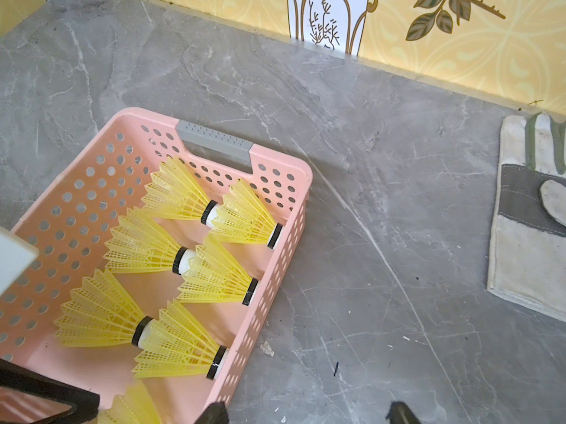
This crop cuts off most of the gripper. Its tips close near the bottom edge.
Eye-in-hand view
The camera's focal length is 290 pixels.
- How far left/right must the TCP travel to sit in line with the work glove at <555, 224>?
- Right 279 mm
- What's the approach-axis offset to the work glove at <555, 224> from the fingertips?
- 242 mm
